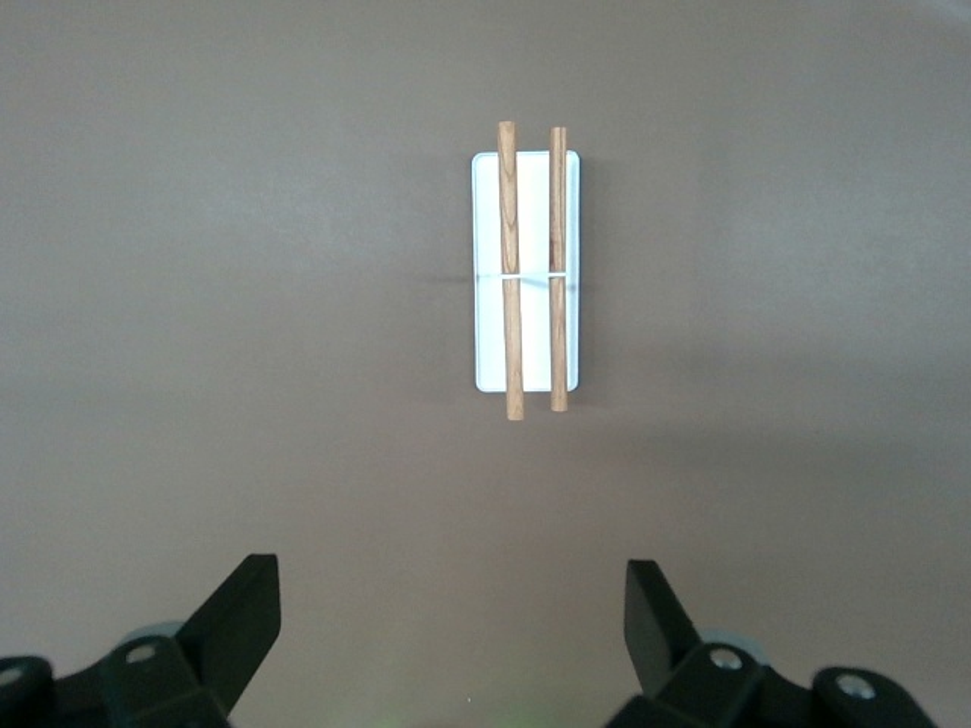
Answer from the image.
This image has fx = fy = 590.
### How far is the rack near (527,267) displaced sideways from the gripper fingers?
0.043 m to the right, more or less.

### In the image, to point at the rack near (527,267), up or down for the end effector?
Should be up.

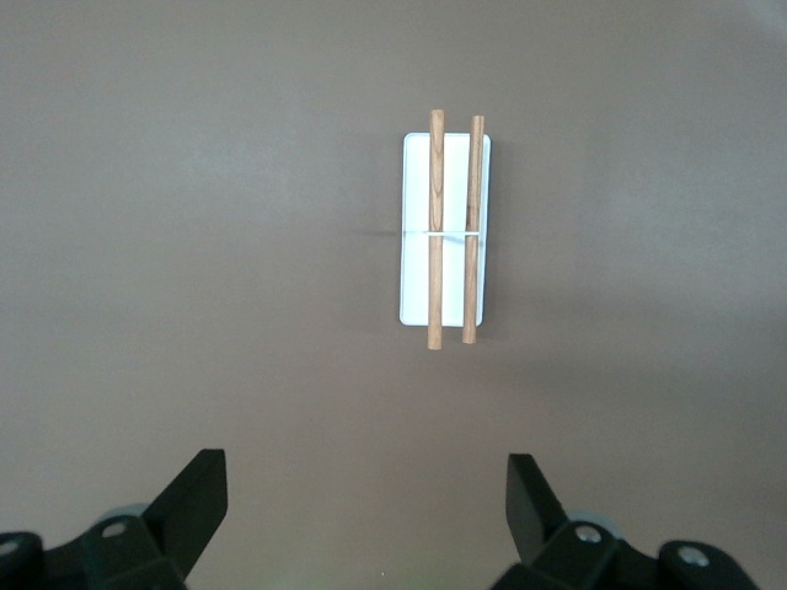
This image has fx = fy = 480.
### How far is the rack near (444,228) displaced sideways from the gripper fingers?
0.062 m to the right, more or less.

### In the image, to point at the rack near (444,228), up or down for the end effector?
Should be up.

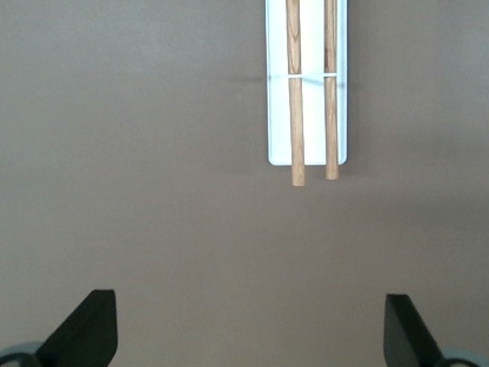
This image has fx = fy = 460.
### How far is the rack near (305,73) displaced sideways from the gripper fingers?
0.039 m to the right, more or less.

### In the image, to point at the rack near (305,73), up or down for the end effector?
Should be up.

